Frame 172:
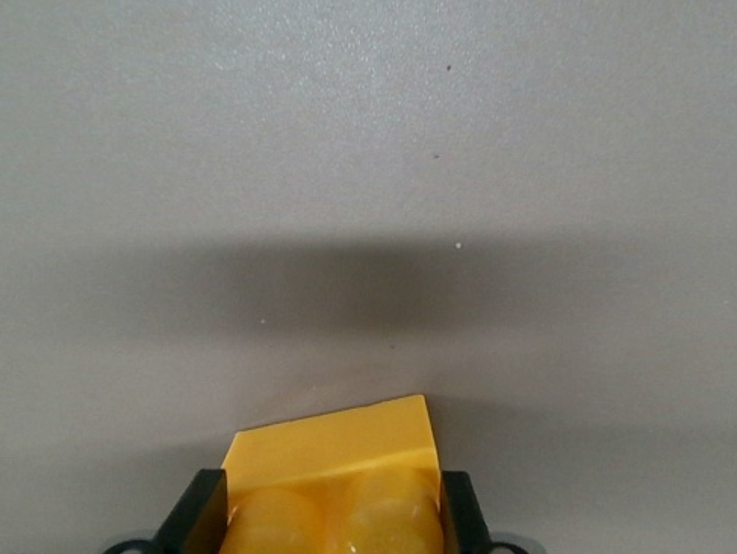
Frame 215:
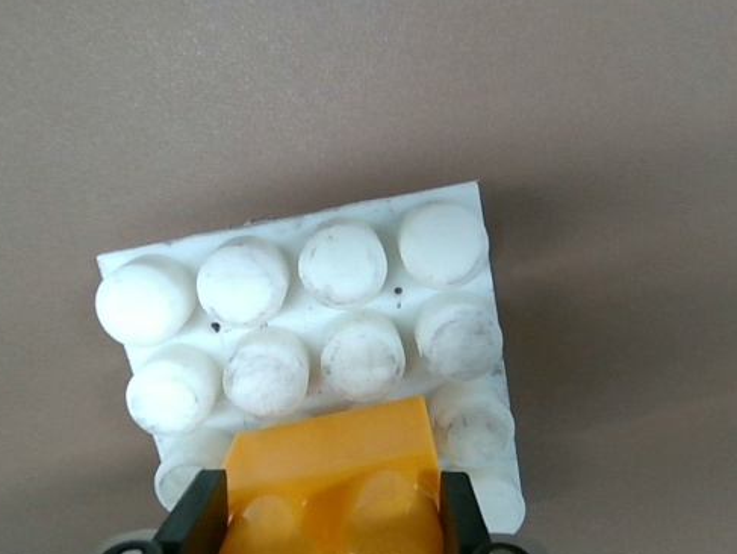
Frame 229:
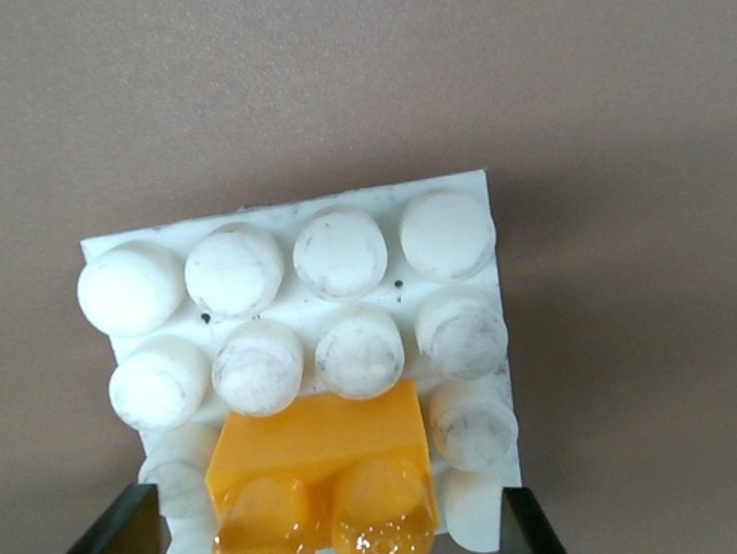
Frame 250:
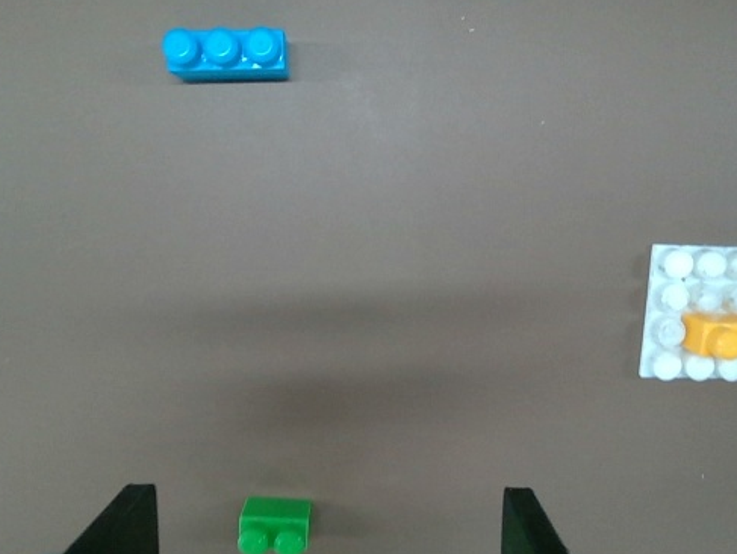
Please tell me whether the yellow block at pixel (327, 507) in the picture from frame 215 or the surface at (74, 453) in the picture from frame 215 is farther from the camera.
surface at (74, 453) in the picture from frame 215
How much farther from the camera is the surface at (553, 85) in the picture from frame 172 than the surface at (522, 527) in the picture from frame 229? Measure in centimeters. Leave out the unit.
4.2
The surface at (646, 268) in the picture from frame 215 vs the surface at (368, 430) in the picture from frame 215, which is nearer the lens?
surface at (368, 430) in the picture from frame 215
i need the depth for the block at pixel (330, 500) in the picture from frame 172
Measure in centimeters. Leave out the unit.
15.3
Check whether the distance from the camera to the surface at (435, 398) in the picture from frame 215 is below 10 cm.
no
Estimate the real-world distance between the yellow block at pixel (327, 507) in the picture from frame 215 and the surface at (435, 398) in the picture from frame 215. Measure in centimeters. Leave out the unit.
6.2
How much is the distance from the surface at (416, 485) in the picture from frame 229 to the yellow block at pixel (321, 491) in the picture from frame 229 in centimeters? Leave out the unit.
2.6
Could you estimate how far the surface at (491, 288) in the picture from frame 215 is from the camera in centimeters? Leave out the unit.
19.9
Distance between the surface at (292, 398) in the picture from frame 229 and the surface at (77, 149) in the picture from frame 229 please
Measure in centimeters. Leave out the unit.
10.3
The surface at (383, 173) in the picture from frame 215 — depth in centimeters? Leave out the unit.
19.7
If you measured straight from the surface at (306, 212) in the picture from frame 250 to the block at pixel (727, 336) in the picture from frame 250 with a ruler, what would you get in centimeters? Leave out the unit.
38.3
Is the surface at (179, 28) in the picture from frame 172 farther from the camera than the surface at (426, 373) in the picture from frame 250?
no
